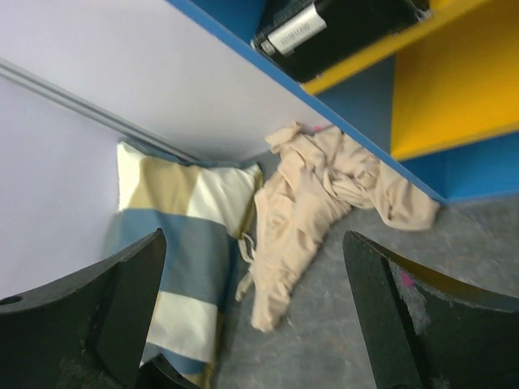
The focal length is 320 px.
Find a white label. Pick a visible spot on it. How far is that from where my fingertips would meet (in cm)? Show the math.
Where the fingertips would meet: pixel (254, 239), depth ~ 14.9 cm
White label: pixel (305, 24), depth ~ 19.3 cm
Forward = object depth - fingertip depth = 19.3 - 14.9 = 4.4 cm
Right of the fingertips ~ 3.1 cm
Down from the fingertips ~ -12.5 cm
Straight-line distance = sqrt(forward**2 + right**2 + down**2) = sqrt(4.4**2 + 3.1**2 + (-12.5)**2) = 13.6 cm
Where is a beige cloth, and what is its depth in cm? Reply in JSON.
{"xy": [327, 174], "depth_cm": 51.5}
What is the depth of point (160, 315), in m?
0.62
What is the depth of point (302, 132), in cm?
69.5
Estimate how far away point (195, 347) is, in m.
0.61
